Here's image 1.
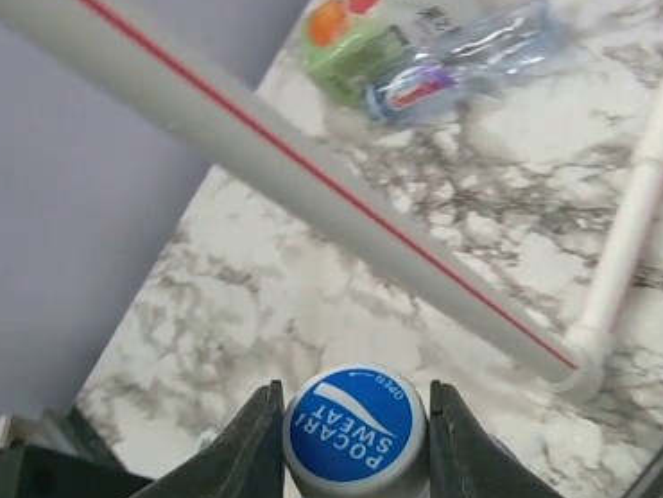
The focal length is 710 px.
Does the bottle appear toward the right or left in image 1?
right

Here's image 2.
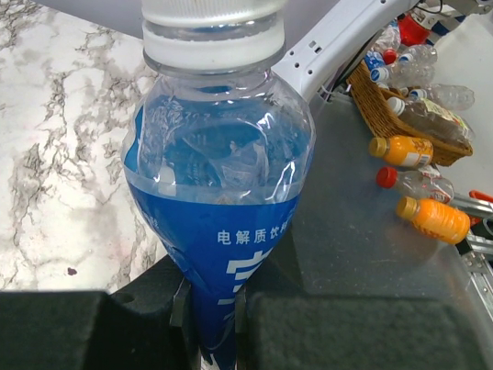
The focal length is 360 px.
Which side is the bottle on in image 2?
right

